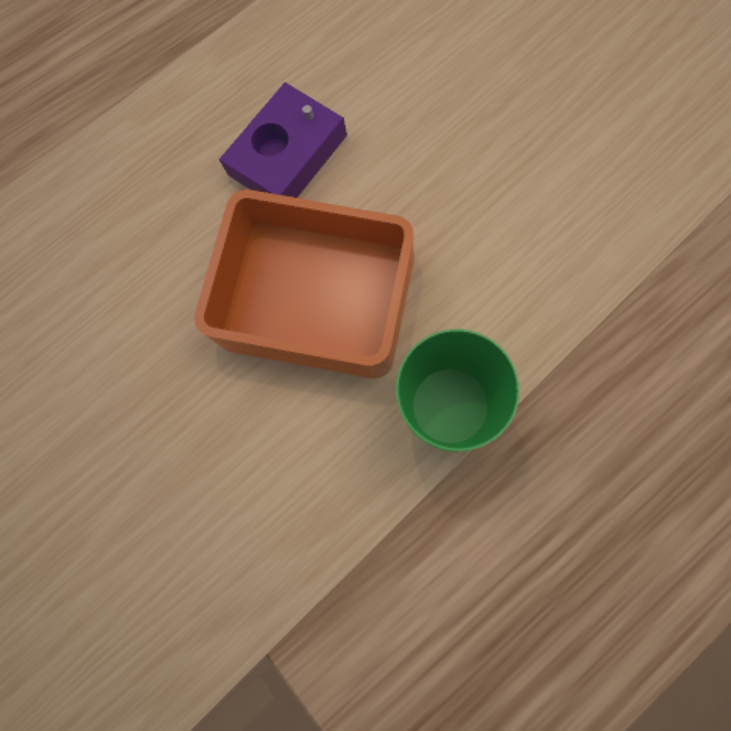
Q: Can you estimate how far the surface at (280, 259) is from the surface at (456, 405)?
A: 135 mm.
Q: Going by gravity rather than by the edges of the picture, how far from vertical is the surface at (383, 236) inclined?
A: 1 degree.
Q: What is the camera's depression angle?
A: 76 degrees.
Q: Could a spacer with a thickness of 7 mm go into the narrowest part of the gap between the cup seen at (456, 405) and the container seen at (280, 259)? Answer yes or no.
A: Yes.
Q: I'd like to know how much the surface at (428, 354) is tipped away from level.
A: 84 degrees.
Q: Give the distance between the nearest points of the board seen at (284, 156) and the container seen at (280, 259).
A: 7 mm.
